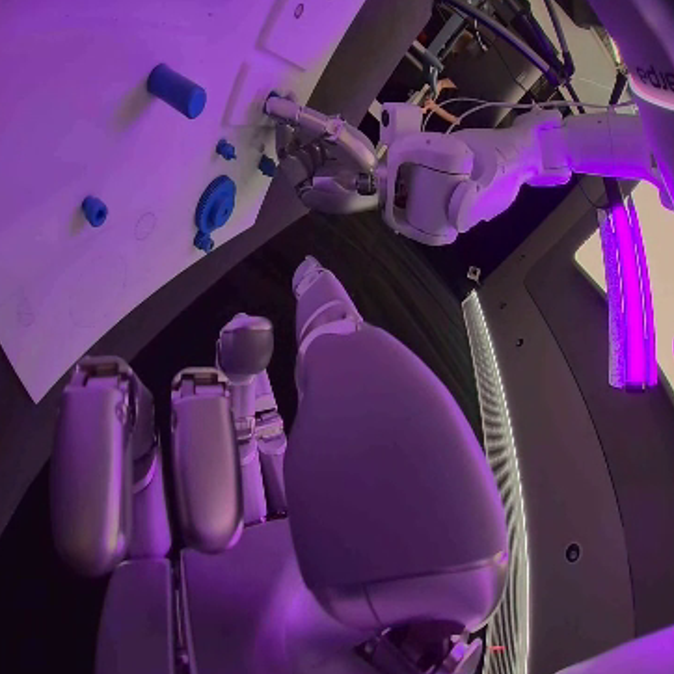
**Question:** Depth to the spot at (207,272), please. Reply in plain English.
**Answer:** Along the camera's viewing axis, the spot at (207,272) is 0.39 m out.

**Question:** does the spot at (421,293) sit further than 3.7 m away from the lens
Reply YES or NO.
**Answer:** NO.

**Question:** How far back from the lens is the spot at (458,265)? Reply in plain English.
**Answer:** From the lens, the spot at (458,265) is about 3.00 m away.

